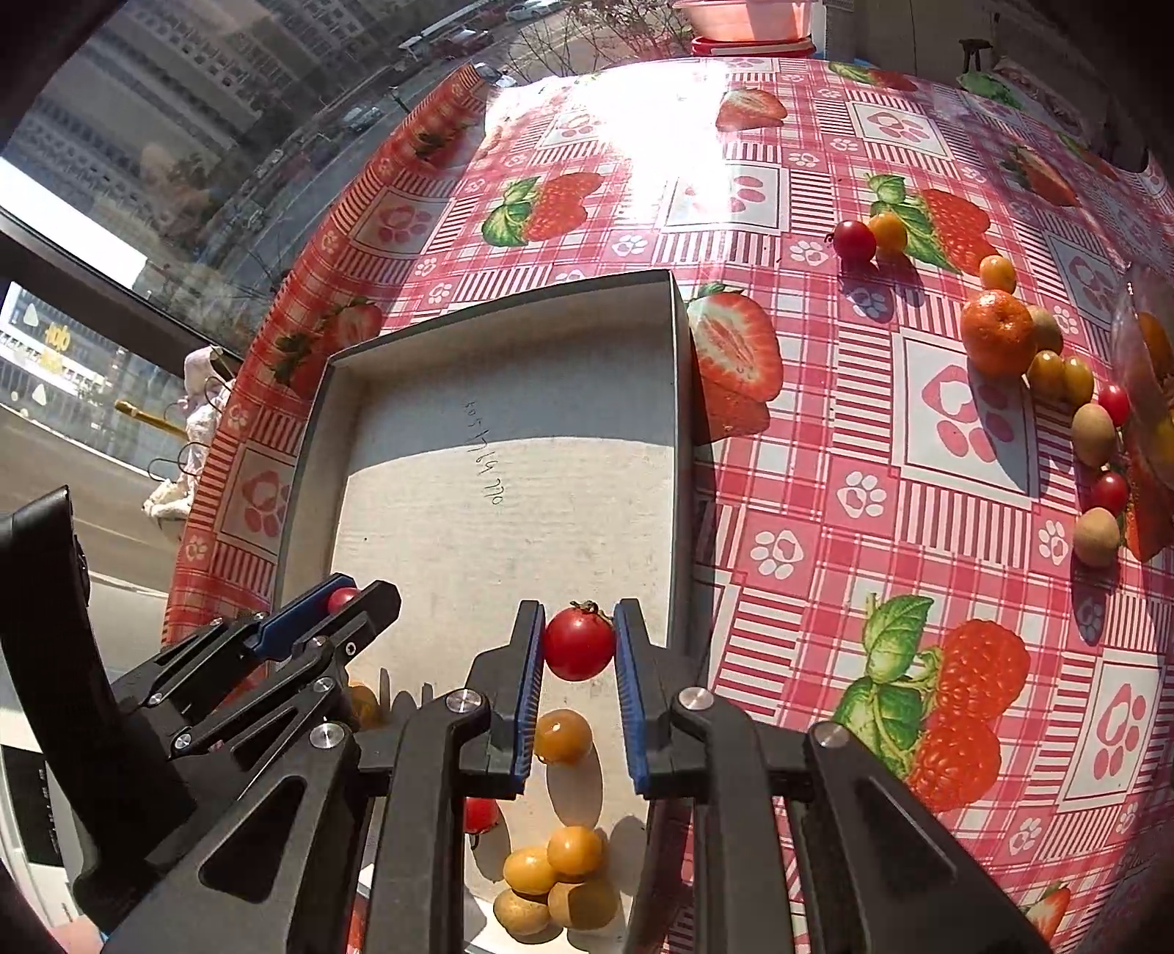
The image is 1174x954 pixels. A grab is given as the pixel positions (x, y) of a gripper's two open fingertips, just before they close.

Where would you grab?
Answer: [[820, 258], [912, 244]]

